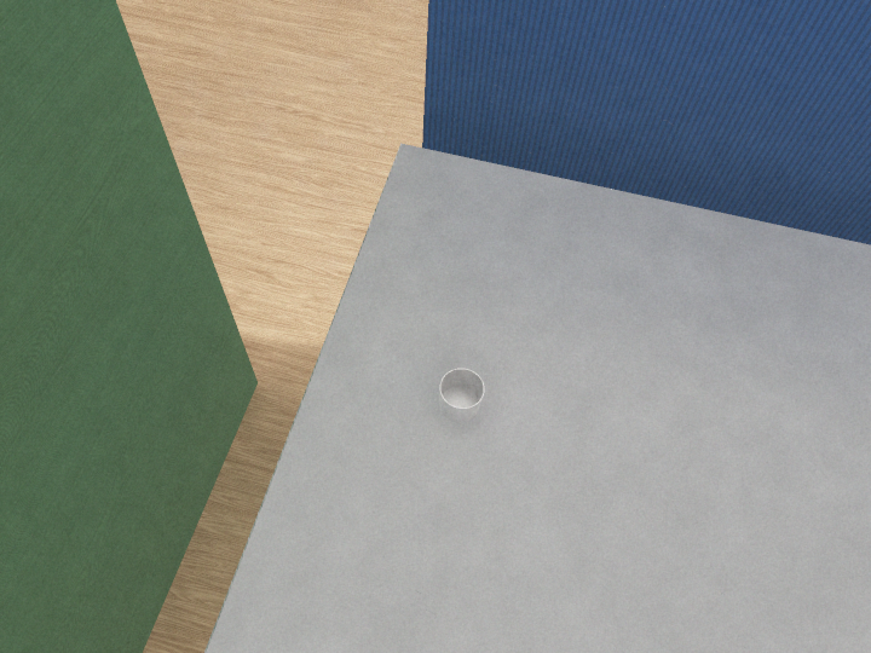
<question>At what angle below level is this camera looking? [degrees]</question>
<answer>About 59 degrees.</answer>
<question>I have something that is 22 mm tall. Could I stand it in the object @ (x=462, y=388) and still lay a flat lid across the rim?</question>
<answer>Yes.</answer>
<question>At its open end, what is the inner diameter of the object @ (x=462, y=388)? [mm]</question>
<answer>About 42 mm.</answer>
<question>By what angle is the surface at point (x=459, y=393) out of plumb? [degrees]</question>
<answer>About 90 degrees.</answer>
